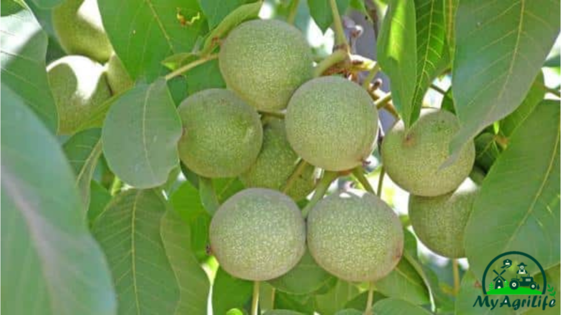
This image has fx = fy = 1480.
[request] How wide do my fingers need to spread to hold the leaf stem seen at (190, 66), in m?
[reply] 0.003
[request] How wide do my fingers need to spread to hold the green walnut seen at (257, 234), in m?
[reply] 0.045
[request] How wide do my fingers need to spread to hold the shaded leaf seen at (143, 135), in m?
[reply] 0.036
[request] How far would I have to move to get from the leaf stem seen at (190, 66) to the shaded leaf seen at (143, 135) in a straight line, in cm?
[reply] 8.4
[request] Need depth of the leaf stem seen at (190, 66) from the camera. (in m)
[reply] 0.772
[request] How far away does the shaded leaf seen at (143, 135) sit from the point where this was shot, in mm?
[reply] 699
